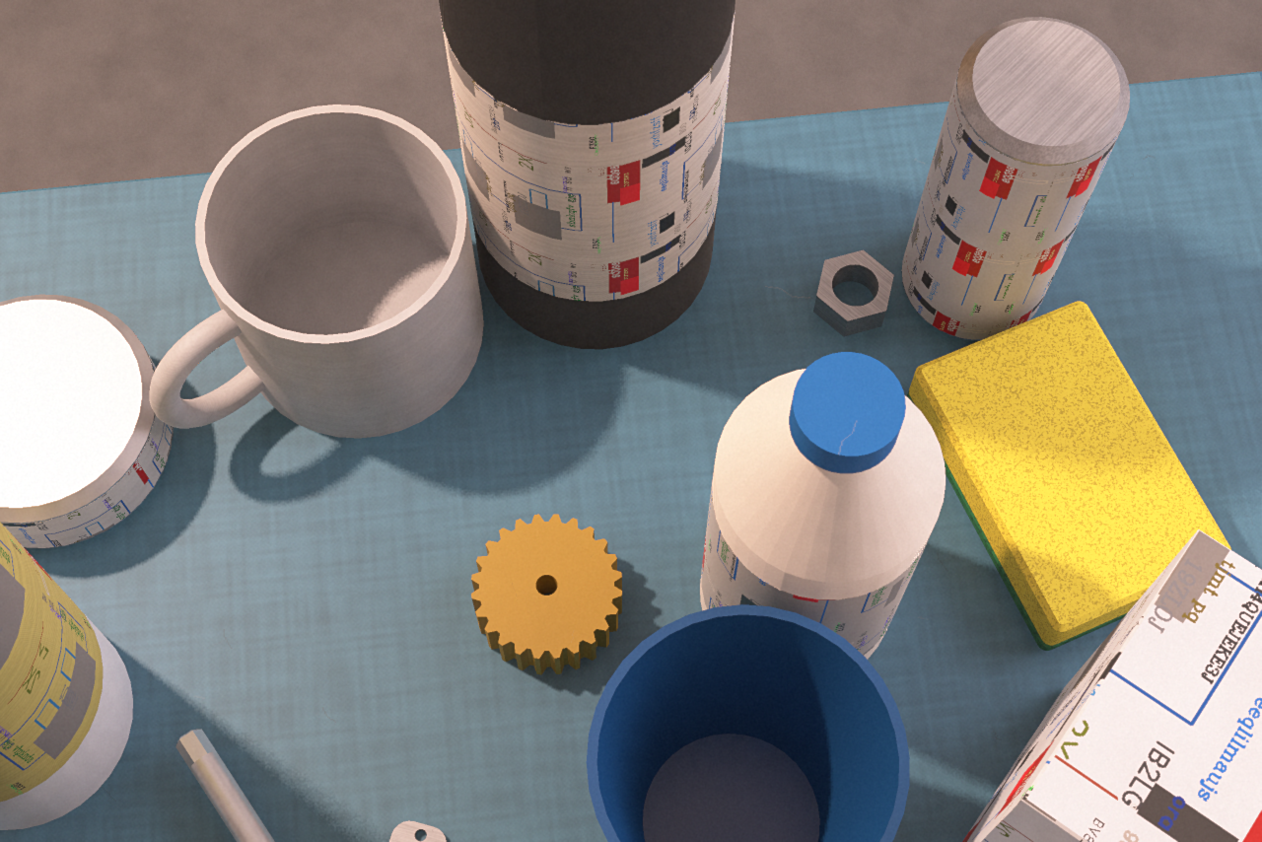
dist the sponge at pixel <1060, 470> to the mug at pixel <332, 264> - 10.7 inches
range to the sponge at pixel <1060, 470> - 25.3 inches
distance camera to the mug at pixel <332, 264> - 27.4 inches
farther one between the nut at pixel <859, 273> and the can at pixel <1012, 174> - the nut
